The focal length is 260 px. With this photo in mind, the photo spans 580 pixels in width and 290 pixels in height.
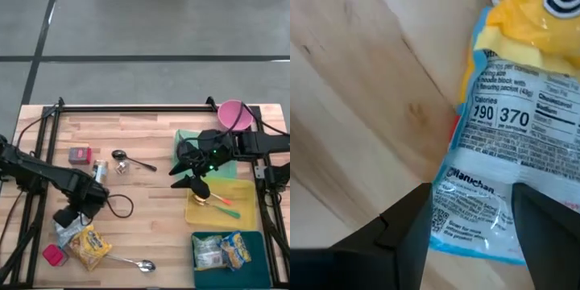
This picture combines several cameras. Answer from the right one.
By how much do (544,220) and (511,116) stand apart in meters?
0.04

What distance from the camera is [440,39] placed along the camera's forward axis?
127 millimetres

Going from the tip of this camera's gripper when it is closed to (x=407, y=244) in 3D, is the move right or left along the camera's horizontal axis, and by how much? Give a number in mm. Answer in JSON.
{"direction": "left", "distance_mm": 24}

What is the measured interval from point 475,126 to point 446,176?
24mm

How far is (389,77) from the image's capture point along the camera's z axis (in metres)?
0.13

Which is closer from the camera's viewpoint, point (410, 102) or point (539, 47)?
point (539, 47)

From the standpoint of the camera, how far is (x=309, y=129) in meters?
0.13

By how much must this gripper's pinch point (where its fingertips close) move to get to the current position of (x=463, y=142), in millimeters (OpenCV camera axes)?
(-5, -21, 0)

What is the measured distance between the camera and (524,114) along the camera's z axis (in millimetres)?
103

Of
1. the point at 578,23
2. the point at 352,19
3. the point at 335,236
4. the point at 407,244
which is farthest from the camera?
the point at 335,236

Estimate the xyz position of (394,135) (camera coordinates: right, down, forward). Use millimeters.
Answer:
(-21, -5, 136)

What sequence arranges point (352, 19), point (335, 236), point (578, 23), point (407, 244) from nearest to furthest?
point (407, 244), point (578, 23), point (352, 19), point (335, 236)

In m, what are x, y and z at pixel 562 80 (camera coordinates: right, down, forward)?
(0.052, -0.026, 0.103)

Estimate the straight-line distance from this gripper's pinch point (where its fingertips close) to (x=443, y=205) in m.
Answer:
0.01

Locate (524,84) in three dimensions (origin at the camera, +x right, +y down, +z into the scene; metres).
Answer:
(0.036, -0.024, 0.102)

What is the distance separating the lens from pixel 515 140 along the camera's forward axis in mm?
104

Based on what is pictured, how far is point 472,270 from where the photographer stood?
176mm

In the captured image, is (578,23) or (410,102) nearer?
(578,23)

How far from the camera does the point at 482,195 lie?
10.7cm

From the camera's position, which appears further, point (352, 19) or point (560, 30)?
point (352, 19)

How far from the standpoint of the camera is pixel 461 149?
108 mm

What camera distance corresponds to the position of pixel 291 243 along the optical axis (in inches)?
5.58

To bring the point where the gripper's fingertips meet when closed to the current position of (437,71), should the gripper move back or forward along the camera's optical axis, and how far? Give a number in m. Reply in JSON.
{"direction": "forward", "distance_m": 0.023}

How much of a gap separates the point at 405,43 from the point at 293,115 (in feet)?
0.20

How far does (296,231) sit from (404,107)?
0.09m
